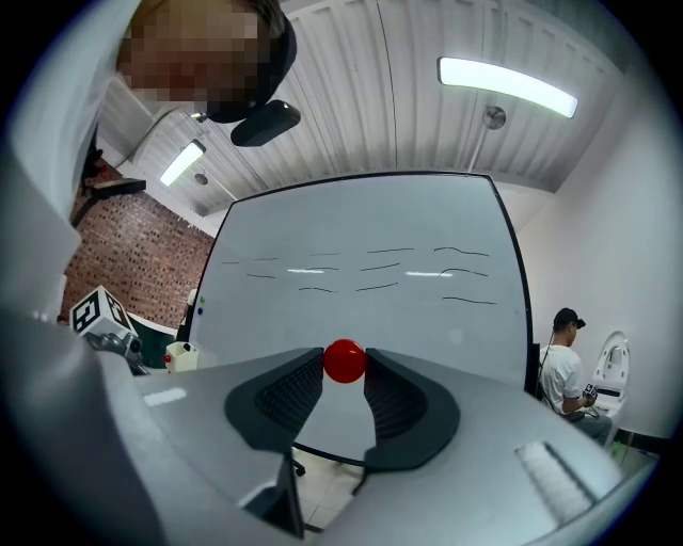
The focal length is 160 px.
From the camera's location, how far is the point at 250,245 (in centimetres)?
58.7

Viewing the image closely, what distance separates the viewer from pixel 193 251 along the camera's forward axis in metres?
2.53

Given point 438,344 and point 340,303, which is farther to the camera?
point 340,303

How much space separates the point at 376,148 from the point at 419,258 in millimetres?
1719

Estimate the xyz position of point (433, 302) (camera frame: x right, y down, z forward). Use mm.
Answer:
(217, 75, 353)

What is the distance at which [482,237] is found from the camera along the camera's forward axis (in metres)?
0.37

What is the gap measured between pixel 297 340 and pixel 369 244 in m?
0.33

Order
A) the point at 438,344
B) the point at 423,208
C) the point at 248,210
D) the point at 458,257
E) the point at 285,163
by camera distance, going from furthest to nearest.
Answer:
the point at 285,163 → the point at 248,210 → the point at 423,208 → the point at 458,257 → the point at 438,344

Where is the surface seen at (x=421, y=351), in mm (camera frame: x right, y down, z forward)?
(176, 182, 323)

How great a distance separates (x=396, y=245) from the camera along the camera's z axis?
1.410 ft

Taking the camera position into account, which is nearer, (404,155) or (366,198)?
(366,198)

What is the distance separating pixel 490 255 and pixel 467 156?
1848 millimetres

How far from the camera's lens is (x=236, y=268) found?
0.57m

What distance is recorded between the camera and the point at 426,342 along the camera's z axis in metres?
0.33

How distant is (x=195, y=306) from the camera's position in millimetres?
570

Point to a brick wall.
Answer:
(129, 256)

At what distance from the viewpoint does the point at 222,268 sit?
0.59 metres

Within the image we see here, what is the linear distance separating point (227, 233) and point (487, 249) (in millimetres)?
1011

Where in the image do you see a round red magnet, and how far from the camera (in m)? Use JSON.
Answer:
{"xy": [346, 359], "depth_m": 0.096}

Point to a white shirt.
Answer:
(561, 373)

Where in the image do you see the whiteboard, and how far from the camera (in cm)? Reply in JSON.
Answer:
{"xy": [364, 299], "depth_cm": 40.1}
